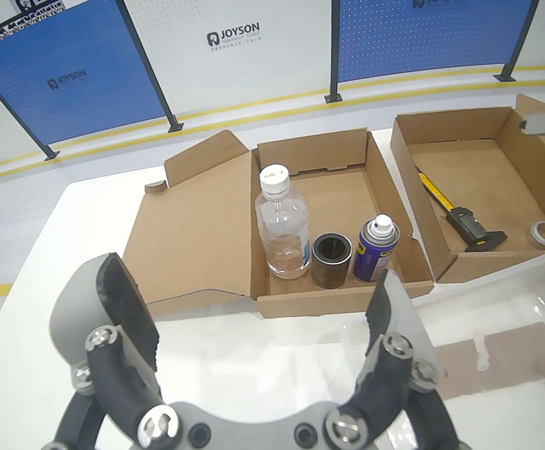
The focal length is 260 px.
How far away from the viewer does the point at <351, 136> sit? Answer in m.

0.49

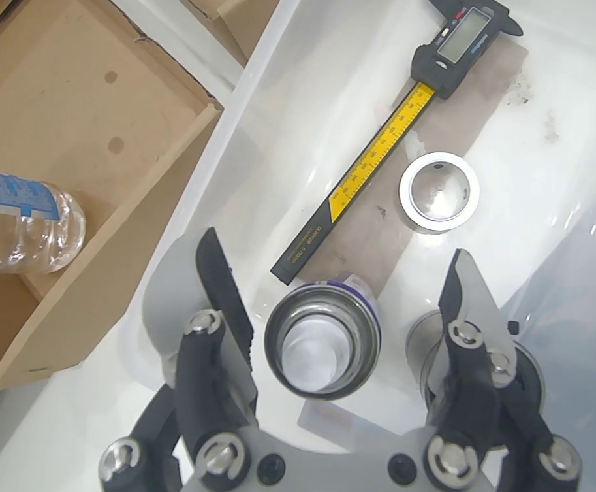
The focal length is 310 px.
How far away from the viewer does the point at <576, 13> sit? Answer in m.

0.18

